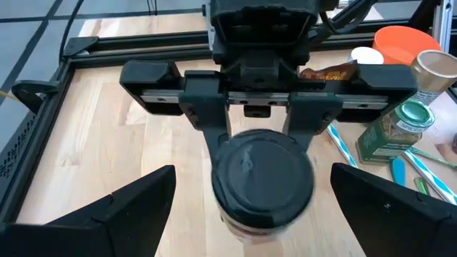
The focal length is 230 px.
Q1. If I wanted my jaws lined up with the small black-capped jar seen at (262, 179), how far would I slide sideways in millimeters?
A1. That's 3 millimeters to the right.

